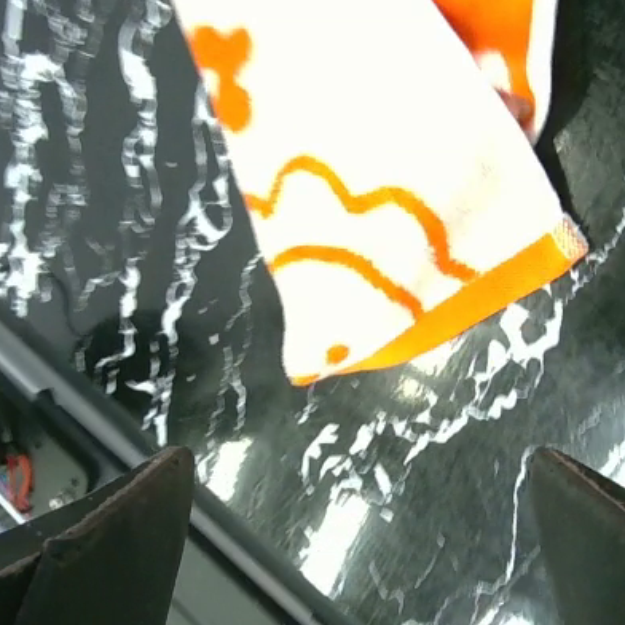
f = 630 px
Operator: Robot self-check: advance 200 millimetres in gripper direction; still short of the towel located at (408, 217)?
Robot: No.
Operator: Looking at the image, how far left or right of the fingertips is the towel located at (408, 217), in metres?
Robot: right: 0.017
